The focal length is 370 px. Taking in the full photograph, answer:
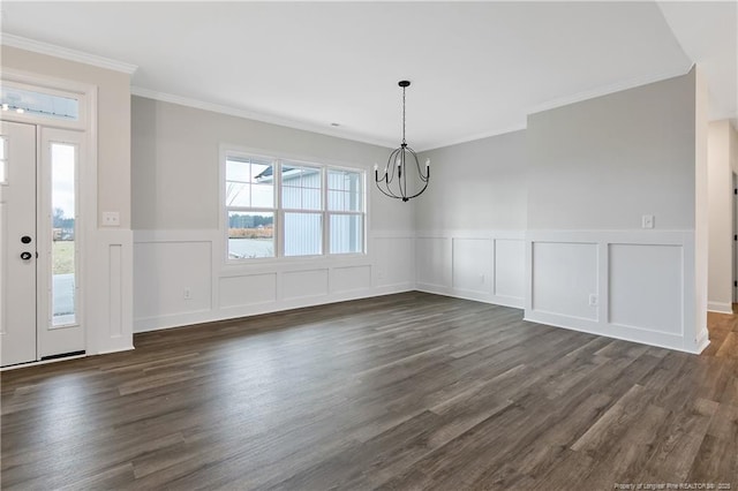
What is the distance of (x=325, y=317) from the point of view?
5004mm

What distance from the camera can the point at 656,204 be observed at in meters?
3.76

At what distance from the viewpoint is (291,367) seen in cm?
318

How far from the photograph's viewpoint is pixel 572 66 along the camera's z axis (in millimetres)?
3520

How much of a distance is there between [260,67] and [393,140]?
10.7 ft

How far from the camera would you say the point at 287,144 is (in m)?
5.47

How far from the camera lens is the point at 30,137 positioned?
3.20 metres

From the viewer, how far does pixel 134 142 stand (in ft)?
13.8

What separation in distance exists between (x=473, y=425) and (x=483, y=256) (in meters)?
4.19

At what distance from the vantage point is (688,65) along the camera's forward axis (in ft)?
11.3

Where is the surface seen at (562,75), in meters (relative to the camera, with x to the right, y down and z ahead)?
(1.93, -1.70, 3.73)

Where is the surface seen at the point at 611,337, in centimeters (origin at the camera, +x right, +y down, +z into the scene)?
(264, 100, 405)

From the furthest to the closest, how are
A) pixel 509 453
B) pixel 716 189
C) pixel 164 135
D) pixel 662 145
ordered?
pixel 716 189, pixel 164 135, pixel 662 145, pixel 509 453

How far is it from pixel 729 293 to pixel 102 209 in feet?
25.2

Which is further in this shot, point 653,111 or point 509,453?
point 653,111

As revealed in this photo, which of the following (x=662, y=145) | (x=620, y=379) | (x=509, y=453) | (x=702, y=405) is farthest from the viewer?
(x=662, y=145)

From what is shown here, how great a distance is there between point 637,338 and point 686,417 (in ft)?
5.83

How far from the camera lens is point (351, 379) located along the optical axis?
2.91m

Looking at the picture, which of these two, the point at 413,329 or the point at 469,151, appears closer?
the point at 413,329

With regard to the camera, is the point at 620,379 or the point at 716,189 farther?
the point at 716,189

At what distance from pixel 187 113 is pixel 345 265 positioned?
10.4 feet

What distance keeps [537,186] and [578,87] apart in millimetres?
1186

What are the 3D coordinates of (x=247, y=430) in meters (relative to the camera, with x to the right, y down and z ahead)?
(-0.71, 1.07, 2.16)
